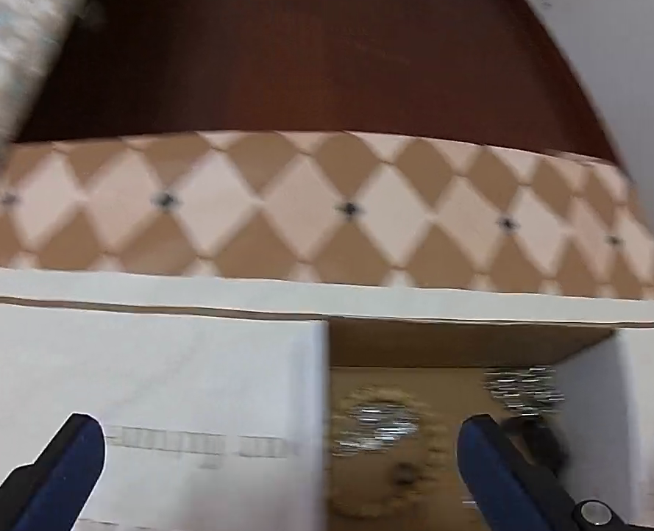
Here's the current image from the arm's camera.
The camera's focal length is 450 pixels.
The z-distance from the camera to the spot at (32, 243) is 251 mm.
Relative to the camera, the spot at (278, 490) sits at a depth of 216 mm.
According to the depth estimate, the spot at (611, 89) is 973 mm from the camera.
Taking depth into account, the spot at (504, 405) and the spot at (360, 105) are 850 mm apart.
